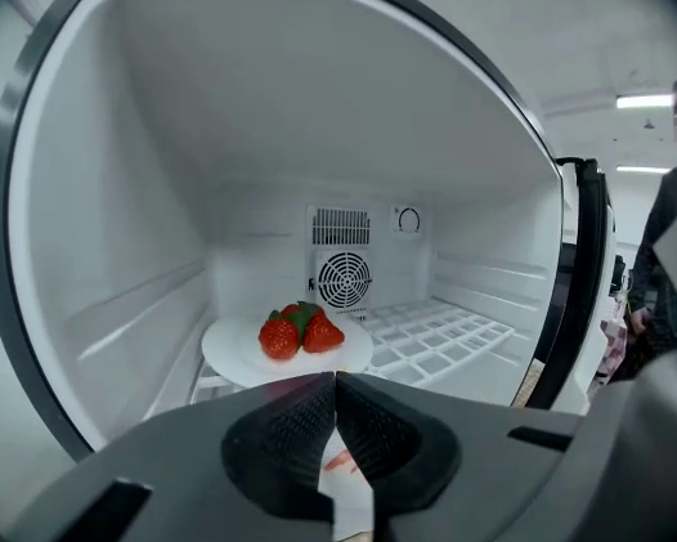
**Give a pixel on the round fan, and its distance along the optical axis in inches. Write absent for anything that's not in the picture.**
(x=345, y=281), 11 in

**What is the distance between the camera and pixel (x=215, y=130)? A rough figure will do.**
Close to 4 in.

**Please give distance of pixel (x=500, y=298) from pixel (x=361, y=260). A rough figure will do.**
My estimate is 8 in.

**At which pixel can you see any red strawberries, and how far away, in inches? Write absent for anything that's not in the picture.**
(x=299, y=332), 6 in

